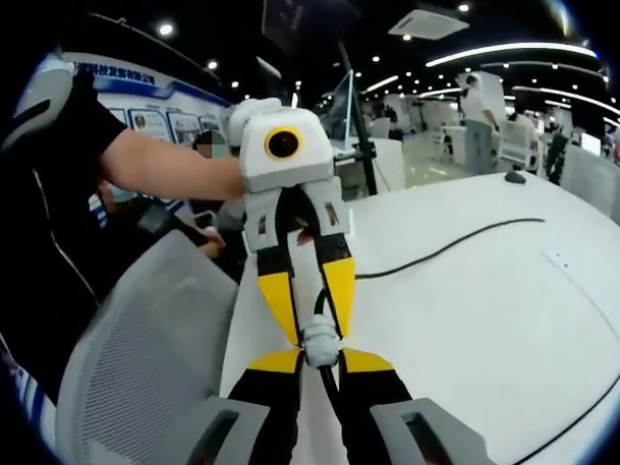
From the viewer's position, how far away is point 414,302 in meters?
0.26

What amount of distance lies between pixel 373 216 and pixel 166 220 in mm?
961

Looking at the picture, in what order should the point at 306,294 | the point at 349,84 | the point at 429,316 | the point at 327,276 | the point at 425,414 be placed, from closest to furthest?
the point at 425,414 < the point at 327,276 < the point at 429,316 < the point at 306,294 < the point at 349,84

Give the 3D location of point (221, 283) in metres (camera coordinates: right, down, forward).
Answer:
(-0.168, 0.095, 0.376)

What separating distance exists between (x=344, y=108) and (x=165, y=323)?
0.68 metres

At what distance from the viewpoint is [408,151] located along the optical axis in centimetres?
465.5

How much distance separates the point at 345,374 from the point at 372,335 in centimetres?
17.8

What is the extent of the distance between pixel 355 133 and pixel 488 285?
2.147ft

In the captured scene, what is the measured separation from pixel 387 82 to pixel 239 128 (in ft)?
20.04

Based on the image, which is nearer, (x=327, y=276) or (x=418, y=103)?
(x=327, y=276)

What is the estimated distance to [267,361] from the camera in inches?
3.31

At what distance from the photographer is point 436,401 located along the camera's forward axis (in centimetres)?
13.1

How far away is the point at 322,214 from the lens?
171 mm

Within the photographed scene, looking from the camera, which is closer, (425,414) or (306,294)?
(425,414)

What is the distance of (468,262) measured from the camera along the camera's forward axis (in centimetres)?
28.4

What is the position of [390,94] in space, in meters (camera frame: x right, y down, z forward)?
(2.106, -3.712, 4.597)

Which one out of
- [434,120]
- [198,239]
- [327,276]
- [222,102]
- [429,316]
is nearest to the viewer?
[327,276]

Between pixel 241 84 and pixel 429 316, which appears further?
pixel 241 84

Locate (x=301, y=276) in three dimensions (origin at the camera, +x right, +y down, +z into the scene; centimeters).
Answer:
(-1.4, 7.7, 37.7)

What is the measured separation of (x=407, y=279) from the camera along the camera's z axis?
299mm

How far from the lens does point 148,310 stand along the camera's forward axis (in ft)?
0.73

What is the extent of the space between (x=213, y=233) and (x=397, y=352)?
3.824ft

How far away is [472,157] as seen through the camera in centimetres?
267.6
